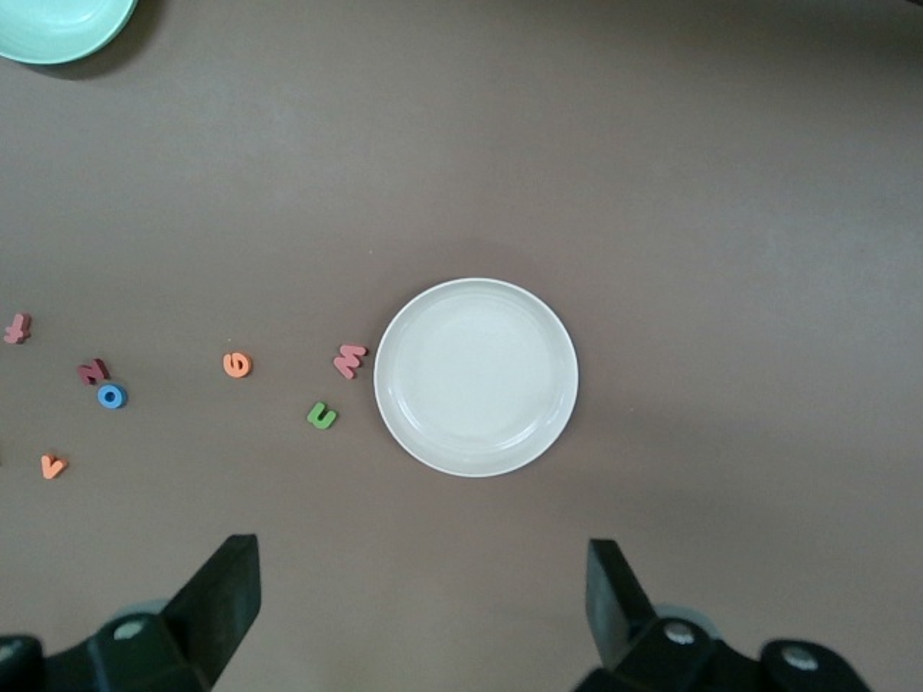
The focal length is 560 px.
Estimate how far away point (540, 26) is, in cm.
50.8
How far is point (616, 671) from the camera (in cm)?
9.1
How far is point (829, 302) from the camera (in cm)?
54.5
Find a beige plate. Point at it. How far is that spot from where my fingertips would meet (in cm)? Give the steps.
Where the fingertips would meet: pixel (428, 551), depth ≈ 16.4 cm
Beige plate: pixel (476, 375), depth ≈ 56.2 cm
Ahead = object depth − fingertip depth = 56.2 − 16.4 = 39.8 cm
Right of the fingertips ≈ 2.2 cm
Down from the fingertips ≈ -3.2 cm
Straight-line distance = √(ahead² + right² + down²) = √(39.8² + 2.2² + (-3.2)²) = 40.0 cm
